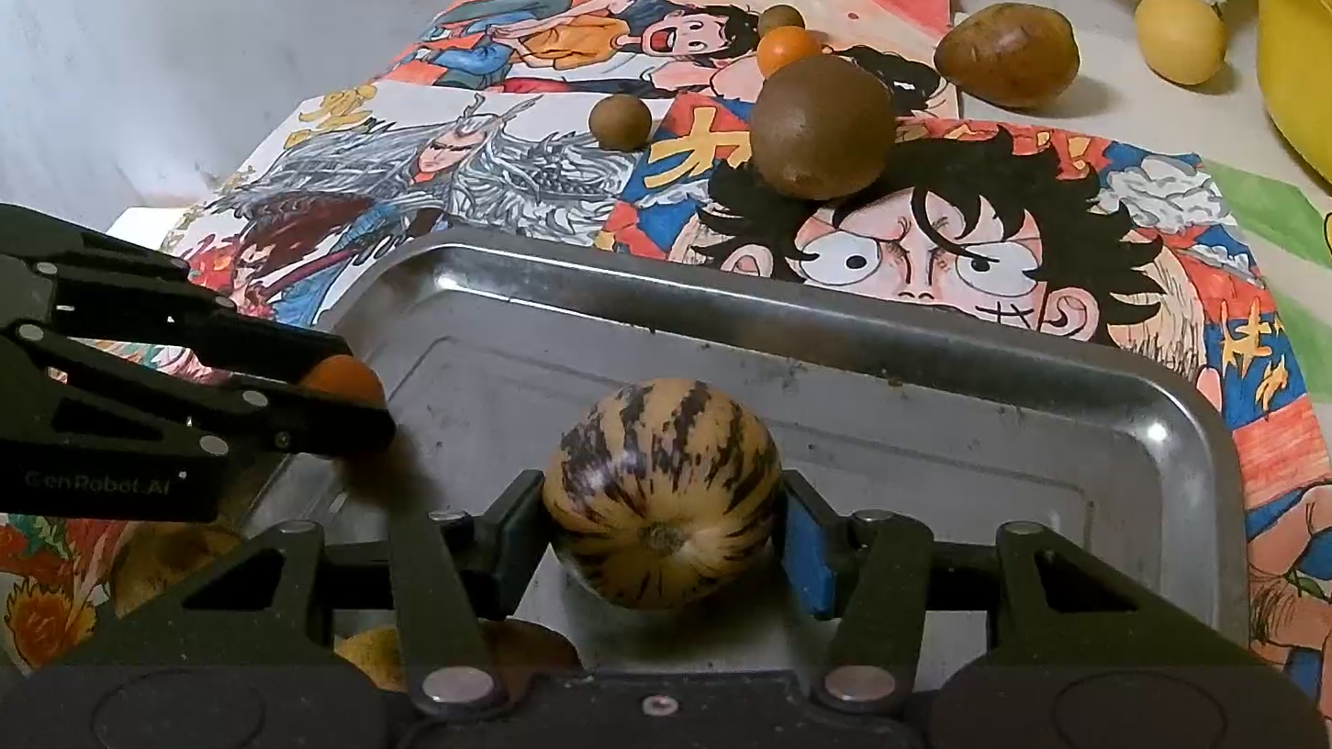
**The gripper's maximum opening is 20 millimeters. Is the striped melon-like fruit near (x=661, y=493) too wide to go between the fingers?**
Yes.

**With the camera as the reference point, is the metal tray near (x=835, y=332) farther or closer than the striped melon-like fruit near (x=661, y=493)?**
Farther.

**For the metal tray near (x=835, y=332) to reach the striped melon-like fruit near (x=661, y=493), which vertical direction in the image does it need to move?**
Down.

